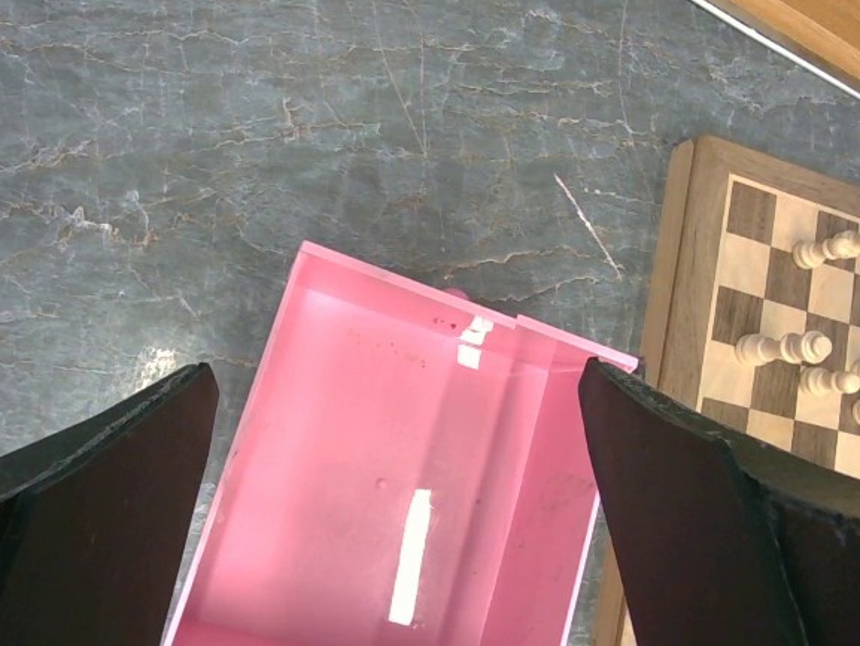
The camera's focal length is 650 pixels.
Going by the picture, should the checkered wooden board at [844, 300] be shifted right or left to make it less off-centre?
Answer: left
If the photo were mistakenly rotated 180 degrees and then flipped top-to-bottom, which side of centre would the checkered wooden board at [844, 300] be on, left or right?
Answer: left
